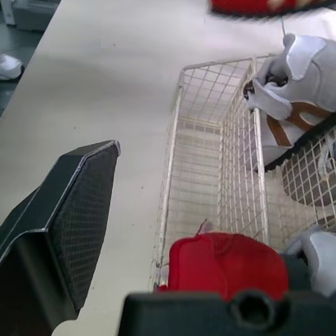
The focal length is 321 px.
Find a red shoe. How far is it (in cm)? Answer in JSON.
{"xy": [225, 265], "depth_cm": 15.0}
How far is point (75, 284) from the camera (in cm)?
6.9
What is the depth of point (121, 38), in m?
0.449
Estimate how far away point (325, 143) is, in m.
0.285
